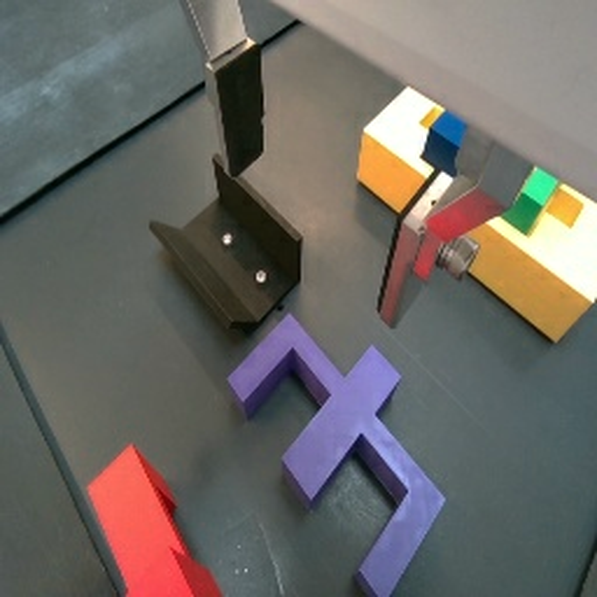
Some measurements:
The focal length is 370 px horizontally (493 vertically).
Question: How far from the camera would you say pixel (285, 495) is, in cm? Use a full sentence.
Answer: Pixel (285, 495) sits 27.4 cm from the camera.

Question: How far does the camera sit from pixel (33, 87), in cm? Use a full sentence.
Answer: The distance between the lens and pixel (33, 87) is 39.6 cm.

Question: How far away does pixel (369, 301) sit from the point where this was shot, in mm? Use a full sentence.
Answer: Pixel (369, 301) is at a depth of 348 mm.

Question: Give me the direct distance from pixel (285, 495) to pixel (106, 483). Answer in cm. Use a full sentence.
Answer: From pixel (285, 495) to pixel (106, 483) it is 12.5 cm.

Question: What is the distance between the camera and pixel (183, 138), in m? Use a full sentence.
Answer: Looking through the camera, pixel (183, 138) is about 0.449 m away.

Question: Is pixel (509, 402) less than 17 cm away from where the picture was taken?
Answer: No

